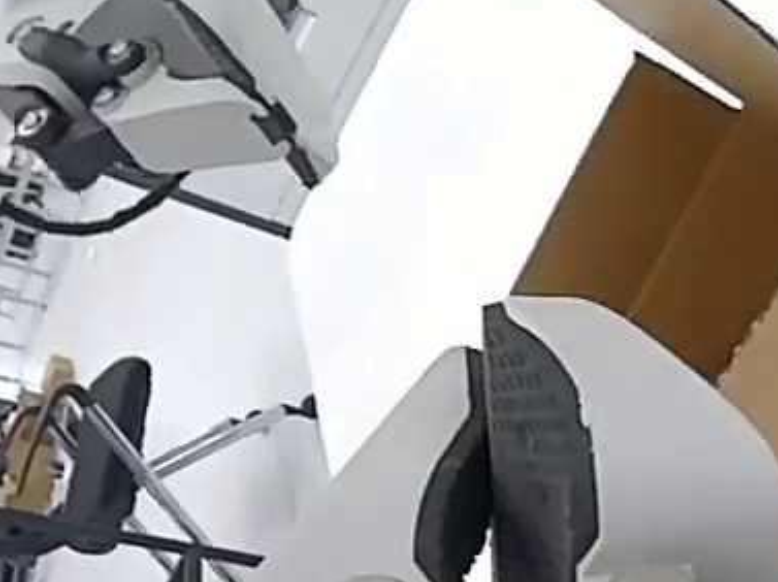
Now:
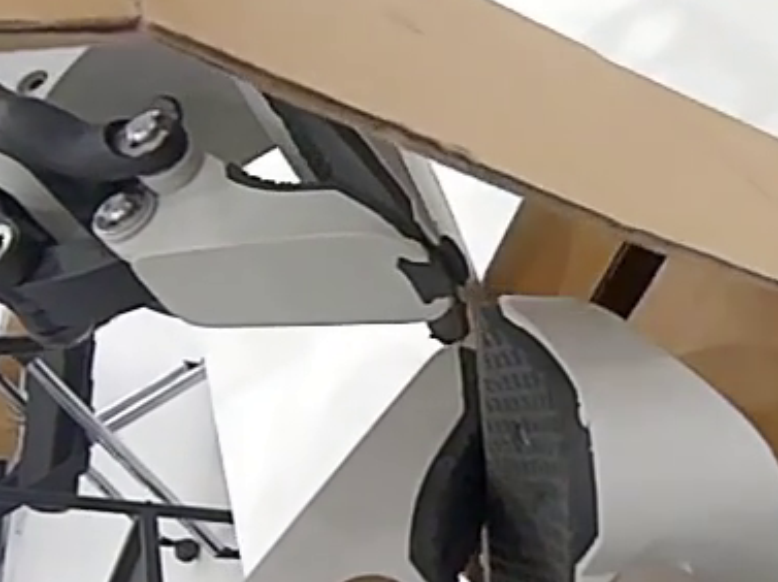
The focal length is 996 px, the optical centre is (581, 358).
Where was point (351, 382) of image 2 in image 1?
hidden
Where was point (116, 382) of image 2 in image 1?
[167, 431]
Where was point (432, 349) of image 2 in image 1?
hidden
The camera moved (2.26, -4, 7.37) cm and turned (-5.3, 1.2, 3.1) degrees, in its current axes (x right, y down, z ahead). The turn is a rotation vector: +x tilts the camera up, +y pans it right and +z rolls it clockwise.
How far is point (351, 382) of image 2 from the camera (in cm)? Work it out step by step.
Same point in image 1: hidden, so can't triangulate
Estimated depth ≈ 40.3 cm
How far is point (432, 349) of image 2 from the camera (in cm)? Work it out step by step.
Same point in image 1: hidden, so can't triangulate
Estimated depth ≈ 35.8 cm
